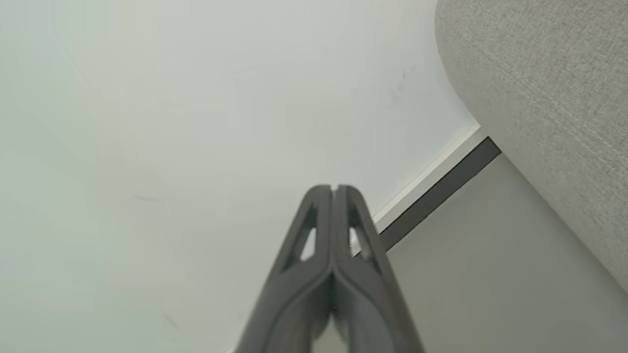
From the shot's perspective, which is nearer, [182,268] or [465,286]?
[465,286]

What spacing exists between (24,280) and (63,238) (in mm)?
114

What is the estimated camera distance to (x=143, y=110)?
2.043ft

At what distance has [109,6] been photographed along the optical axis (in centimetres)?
54.8

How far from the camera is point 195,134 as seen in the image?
2.135ft

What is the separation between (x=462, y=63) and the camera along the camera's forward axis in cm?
38.7

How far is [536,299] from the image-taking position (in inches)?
21.97

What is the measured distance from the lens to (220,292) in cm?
81.8

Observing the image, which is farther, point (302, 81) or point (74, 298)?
point (74, 298)

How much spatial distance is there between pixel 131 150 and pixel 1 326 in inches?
17.00

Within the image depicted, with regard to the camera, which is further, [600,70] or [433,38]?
[433,38]

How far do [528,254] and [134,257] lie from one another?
1.932ft

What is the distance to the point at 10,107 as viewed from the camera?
0.601 metres

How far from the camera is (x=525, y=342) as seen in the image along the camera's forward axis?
21.26 inches

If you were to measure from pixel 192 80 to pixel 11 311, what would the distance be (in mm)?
523

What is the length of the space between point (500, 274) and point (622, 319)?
0.166 meters

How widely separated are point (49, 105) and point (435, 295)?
0.589m

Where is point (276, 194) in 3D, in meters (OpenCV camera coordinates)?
(-0.059, 0.026, 0.719)

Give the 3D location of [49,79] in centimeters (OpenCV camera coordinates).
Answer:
(-33.0, -12.1, 58.7)

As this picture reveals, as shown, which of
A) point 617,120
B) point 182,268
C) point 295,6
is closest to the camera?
point 617,120

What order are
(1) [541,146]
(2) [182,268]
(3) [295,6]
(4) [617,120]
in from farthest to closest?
(2) [182,268] → (3) [295,6] → (1) [541,146] → (4) [617,120]

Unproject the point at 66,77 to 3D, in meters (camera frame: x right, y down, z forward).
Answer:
(-0.309, -0.124, 0.588)

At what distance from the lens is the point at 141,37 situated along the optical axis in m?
0.571
